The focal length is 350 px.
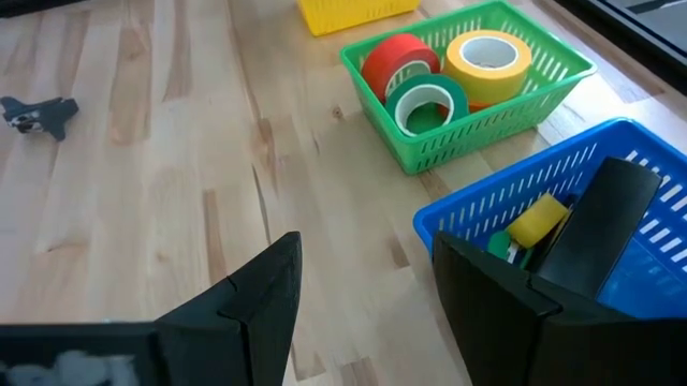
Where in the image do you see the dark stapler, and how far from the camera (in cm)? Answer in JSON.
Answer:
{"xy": [596, 219], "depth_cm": 17.5}

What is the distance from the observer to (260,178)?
0.283 metres

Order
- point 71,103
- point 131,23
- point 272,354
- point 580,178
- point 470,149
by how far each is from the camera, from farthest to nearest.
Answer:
1. point 131,23
2. point 71,103
3. point 470,149
4. point 580,178
5. point 272,354

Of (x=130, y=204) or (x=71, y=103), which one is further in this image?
(x=71, y=103)

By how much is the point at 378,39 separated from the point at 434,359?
9.06 inches

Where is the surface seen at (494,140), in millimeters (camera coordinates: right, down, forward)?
(120, -39, 272)

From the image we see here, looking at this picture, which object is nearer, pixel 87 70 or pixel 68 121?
pixel 68 121

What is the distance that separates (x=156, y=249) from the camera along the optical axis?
254mm

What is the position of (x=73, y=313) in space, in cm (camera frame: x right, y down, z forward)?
(-17.9, 8.2, 23.2)

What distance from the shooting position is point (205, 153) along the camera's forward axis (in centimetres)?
30.3

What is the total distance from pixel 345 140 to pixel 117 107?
0.241 meters

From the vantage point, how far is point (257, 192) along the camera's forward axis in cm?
27.4

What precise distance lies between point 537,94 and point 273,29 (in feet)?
0.982

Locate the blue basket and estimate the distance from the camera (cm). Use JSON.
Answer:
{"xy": [644, 280], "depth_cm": 20.5}

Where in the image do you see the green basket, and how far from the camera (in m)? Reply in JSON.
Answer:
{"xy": [483, 129], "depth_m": 0.246}

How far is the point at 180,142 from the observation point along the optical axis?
1.034 ft

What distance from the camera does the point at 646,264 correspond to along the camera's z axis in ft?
0.688

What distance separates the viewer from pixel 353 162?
0.282m

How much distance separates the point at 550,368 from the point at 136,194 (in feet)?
1.000

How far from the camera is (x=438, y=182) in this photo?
26.3 cm
